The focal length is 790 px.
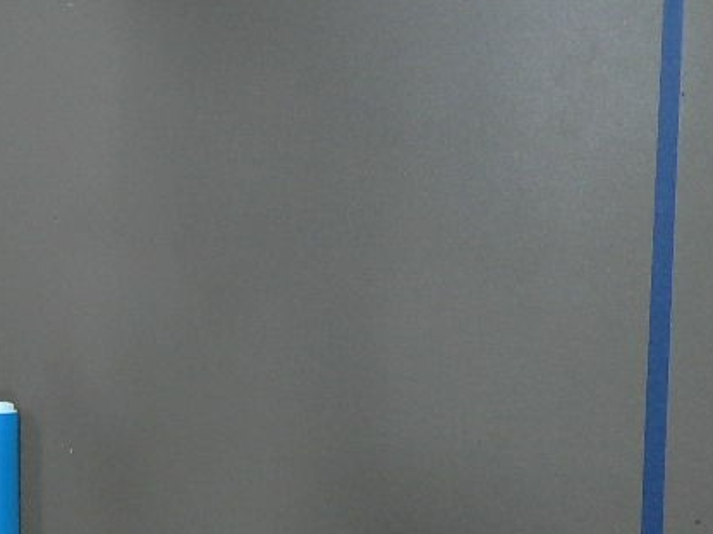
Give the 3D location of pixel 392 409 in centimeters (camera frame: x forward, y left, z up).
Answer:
(40.4, -1.8, -7.3)

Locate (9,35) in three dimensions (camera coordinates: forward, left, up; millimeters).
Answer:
(458, 203, 136)

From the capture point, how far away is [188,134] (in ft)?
1.44

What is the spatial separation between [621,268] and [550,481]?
0.11 meters

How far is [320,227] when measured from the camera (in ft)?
1.39

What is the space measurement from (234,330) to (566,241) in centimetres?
17.8

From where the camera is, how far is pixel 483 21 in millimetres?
433

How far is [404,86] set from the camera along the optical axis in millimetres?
431

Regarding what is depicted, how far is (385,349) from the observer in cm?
40.9

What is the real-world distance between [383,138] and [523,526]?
0.21m

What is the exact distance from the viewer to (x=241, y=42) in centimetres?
44.4

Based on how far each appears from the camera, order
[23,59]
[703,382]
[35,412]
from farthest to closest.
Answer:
1. [23,59]
2. [35,412]
3. [703,382]

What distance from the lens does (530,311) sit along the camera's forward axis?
0.41 metres

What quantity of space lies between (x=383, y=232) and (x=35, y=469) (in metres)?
0.23

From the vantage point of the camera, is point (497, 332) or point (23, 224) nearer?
point (497, 332)

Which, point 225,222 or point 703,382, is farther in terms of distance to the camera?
point 225,222

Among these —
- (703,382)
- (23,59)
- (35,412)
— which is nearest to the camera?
(703,382)

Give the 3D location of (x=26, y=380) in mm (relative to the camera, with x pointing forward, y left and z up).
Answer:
(423, 180, -62)

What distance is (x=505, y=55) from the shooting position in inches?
16.88

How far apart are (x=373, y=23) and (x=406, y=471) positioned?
0.24m

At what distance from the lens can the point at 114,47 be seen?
0.45 m

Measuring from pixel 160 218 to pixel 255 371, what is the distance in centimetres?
10.0
